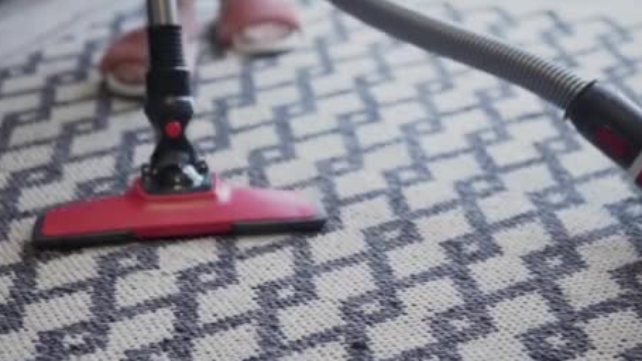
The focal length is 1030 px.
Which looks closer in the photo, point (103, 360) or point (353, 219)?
point (103, 360)

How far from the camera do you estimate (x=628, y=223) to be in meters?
1.12

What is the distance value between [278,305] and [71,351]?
0.19 metres

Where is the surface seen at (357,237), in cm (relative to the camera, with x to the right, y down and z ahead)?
(4, 6, 109)

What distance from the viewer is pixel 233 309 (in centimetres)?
97

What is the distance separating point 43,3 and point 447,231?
3.39ft

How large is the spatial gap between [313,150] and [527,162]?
0.86 ft

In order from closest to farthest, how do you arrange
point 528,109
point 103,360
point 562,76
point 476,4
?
point 103,360 < point 562,76 < point 528,109 < point 476,4

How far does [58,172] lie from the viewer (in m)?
1.24

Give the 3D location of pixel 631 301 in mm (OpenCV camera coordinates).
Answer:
(296, 115, 983)

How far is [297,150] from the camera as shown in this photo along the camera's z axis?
1.29m

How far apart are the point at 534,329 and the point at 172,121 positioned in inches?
16.2

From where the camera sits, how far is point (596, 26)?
1657mm

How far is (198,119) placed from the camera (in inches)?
54.4

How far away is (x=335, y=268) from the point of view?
104 centimetres

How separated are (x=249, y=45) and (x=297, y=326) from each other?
73 centimetres

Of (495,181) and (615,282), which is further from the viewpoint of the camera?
(495,181)

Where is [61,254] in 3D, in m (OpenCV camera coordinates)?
(-0.27, 0.08, 1.06)

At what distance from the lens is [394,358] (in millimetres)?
902

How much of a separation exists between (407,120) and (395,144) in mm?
75

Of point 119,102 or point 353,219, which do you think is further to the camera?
point 119,102

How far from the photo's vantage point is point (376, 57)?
1.57m

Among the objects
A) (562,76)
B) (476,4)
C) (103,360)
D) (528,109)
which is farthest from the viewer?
(476,4)
